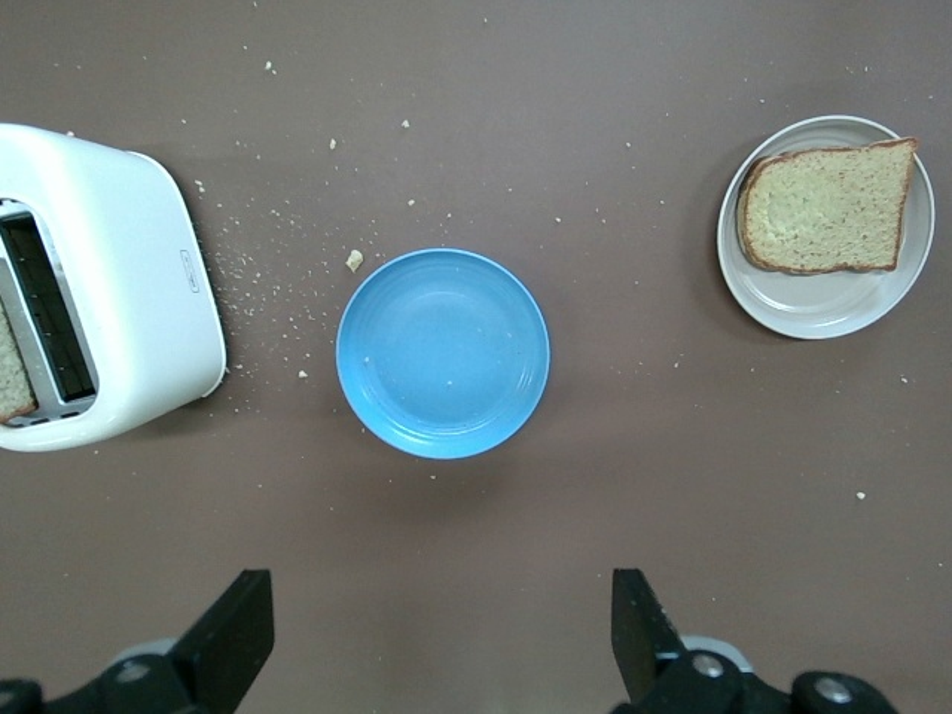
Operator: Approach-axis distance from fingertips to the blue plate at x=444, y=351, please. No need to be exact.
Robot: 16 inches
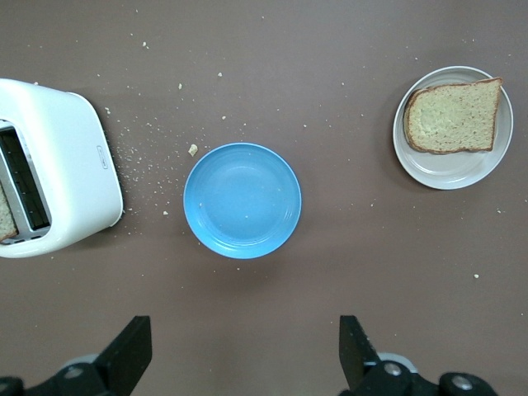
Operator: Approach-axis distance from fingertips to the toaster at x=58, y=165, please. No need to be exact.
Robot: 10 inches
